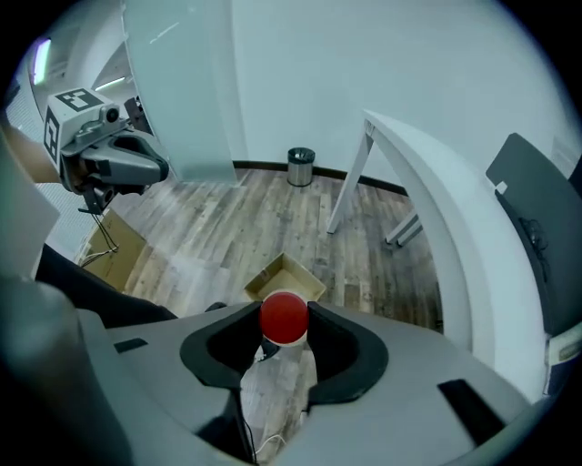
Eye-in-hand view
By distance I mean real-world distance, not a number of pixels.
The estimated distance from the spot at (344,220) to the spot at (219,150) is 122.8 cm.
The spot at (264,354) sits 54.2 cm from the camera.
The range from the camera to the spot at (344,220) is 105.9 cm.
